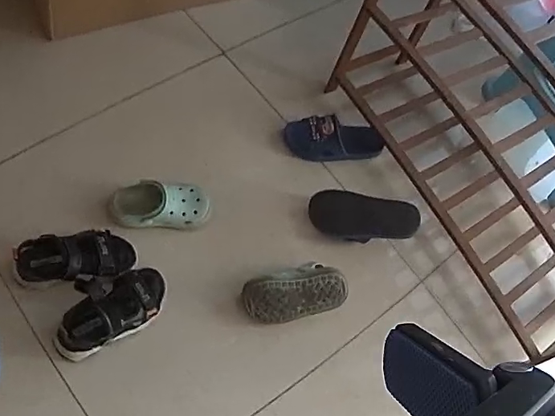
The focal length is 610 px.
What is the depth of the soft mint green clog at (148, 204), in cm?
106.9
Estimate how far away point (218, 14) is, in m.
1.340
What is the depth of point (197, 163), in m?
1.136
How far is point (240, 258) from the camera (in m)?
1.052
